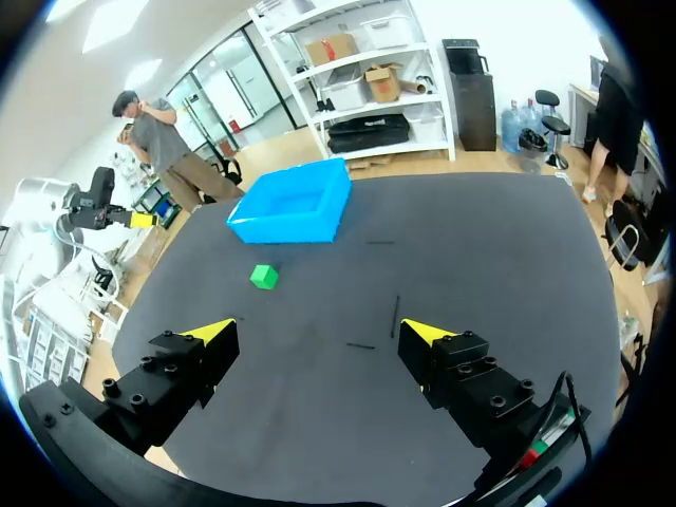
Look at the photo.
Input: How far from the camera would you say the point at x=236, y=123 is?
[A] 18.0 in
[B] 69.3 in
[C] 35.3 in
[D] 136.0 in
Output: [D]
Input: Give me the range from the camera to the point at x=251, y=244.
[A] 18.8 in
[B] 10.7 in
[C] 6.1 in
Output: [A]
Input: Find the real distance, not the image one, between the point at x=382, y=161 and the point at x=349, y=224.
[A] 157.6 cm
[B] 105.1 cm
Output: [A]
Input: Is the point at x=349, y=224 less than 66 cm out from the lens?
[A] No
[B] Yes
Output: [B]
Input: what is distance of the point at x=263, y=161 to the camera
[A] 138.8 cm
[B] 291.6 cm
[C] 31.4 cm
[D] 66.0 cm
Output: [B]
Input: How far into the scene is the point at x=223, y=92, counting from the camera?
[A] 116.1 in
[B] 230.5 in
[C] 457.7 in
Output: [A]
